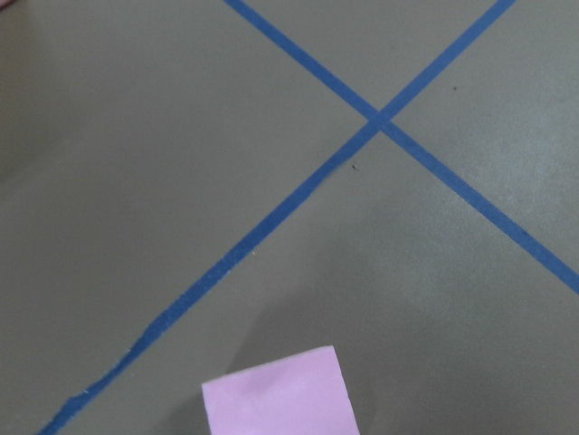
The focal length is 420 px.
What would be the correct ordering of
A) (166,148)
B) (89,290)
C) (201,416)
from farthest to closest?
1. (166,148)
2. (89,290)
3. (201,416)

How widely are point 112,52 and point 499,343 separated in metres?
0.33

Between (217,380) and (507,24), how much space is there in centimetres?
31.6

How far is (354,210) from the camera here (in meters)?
0.27

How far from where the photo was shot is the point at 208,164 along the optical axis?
279mm

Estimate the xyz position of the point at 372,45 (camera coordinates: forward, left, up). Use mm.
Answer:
(305, -60, 124)

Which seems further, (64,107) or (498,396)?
(64,107)

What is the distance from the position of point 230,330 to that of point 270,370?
69 millimetres

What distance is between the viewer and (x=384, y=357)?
0.24m

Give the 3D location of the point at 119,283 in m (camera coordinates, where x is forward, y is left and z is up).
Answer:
(0.256, 0.104, -0.041)

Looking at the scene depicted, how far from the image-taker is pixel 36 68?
0.30 metres

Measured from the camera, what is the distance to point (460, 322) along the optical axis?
9.78 inches

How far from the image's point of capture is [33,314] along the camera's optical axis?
25.1 centimetres

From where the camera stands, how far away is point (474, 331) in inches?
9.72

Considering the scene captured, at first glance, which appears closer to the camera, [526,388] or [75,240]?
[526,388]

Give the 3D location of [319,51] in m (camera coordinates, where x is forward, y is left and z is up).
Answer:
(0.305, -0.022, 0.120)

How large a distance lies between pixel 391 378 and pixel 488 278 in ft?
0.28

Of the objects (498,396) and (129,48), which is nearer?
(498,396)

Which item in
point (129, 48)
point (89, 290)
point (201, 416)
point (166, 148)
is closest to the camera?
point (201, 416)

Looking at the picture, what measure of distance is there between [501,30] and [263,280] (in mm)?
253

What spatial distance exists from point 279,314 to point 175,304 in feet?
0.21

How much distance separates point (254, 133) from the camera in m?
0.29

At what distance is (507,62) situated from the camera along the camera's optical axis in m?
0.30
